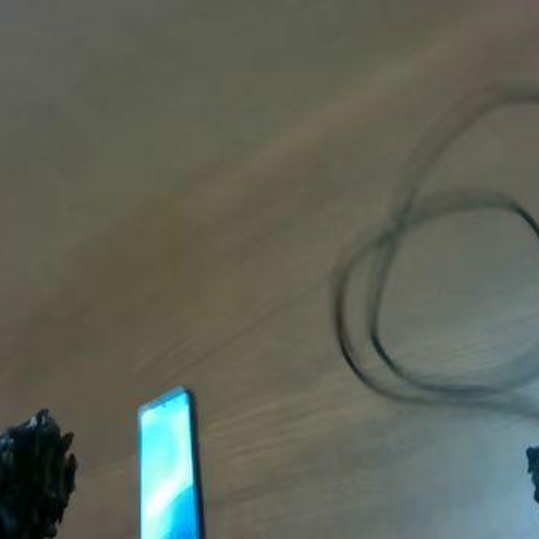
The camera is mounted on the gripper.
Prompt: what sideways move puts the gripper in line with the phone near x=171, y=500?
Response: 13.9 centimetres to the left

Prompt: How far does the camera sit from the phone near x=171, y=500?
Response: 47.4 centimetres

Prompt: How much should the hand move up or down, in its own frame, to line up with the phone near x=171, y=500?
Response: 33.5 centimetres down

